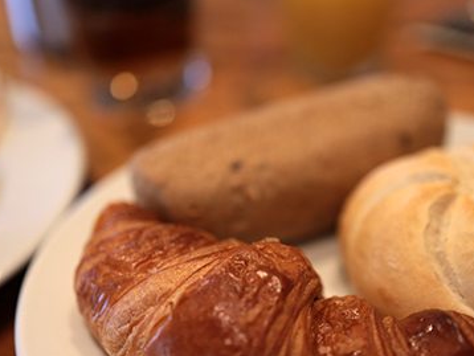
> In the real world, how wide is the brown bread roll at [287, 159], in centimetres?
Probably around 5.5 cm.
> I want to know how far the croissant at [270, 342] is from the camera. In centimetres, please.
Roughly 21.6 cm.
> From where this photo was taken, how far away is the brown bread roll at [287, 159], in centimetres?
Maybe 30.5 cm.
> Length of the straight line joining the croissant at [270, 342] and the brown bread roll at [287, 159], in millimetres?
About 106 mm.
